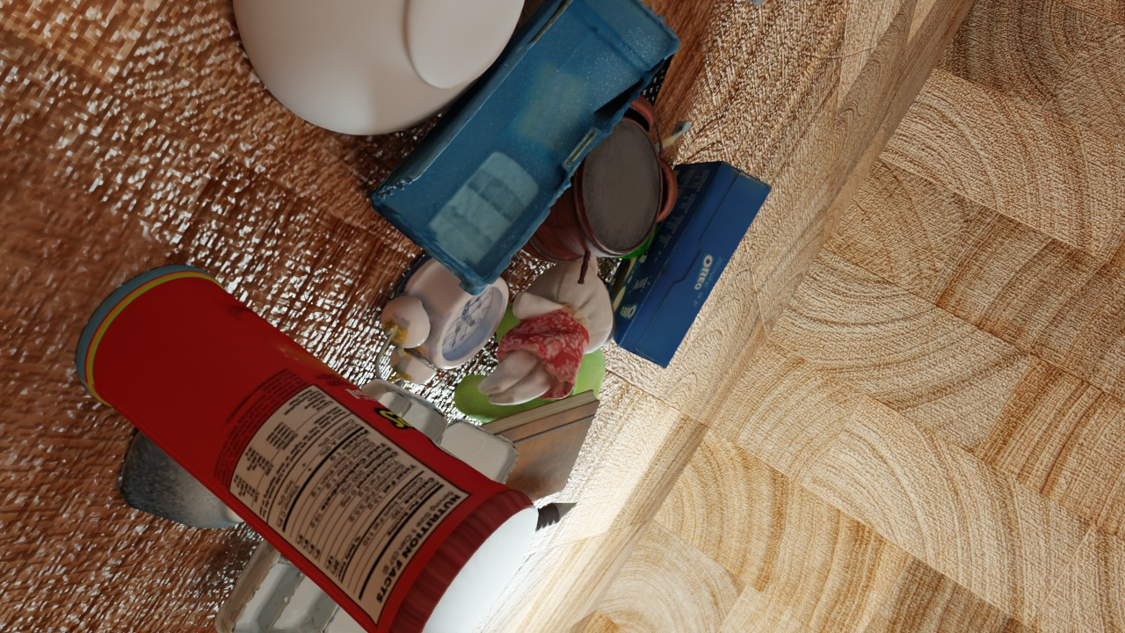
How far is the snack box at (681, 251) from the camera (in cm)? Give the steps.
Edges: (729, 163), (622, 349)
Real span ≈ 22.4 cm
Apparent span = sqrt((729 - 622)^2 + (349 - 163)^2) = 215 px
Focal length ≈ 810 px
Distance = focal length * real span / apparent span = 810 * 22.4 / 215 = 84.4 cm
